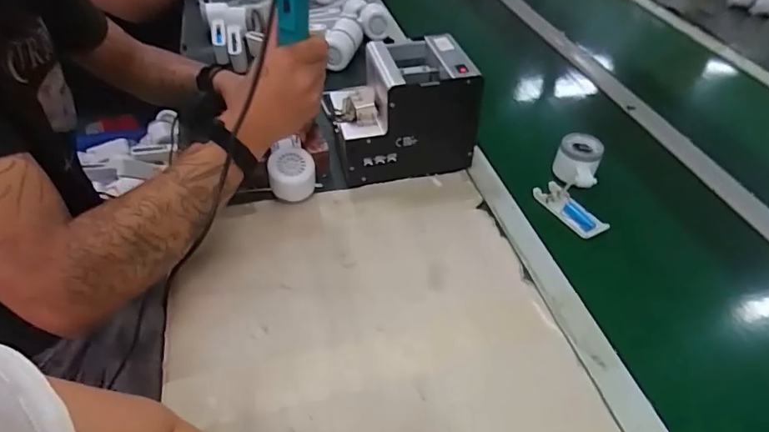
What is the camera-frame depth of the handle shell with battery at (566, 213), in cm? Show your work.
Opposite edges: (538, 187), (595, 237)
Real span across the view ≈ 10.3 cm
Span in pixels = √((595 − 538)² + (237 − 187)²) = 76 px
Focal length ≈ 470 px
Depth = focal length × real span ÷ span in pixels = 470 × 10.3 ÷ 76 = 63.7 cm
